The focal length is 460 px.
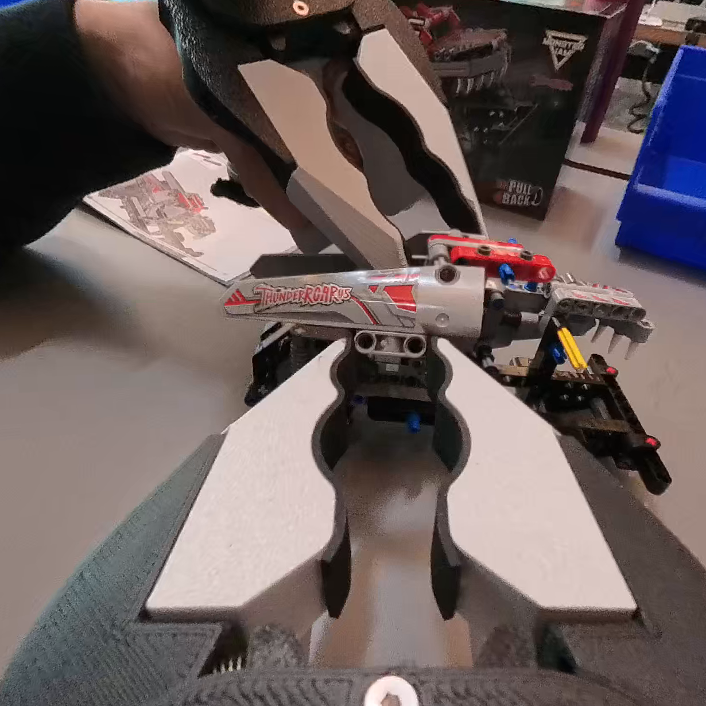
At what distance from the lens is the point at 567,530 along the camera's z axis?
69 mm

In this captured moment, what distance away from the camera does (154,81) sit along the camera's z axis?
0.22 metres

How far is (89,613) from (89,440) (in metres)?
0.18

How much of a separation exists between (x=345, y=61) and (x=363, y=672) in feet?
0.73

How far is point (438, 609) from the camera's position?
161mm

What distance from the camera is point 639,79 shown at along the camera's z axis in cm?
143.2

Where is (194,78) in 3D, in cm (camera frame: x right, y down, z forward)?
(-5.3, -9.3, 17.2)

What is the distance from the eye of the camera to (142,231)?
35.7 cm

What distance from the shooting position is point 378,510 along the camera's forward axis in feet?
0.63

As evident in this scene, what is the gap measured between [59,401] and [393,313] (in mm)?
180

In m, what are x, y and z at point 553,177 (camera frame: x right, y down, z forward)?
(0.165, -0.140, 0.373)

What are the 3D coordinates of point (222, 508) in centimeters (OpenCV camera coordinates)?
(-2.1, 2.6, 7.7)

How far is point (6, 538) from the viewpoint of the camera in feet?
0.60

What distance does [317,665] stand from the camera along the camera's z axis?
149 millimetres

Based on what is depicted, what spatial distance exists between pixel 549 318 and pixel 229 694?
156 mm

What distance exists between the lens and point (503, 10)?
1.095 ft
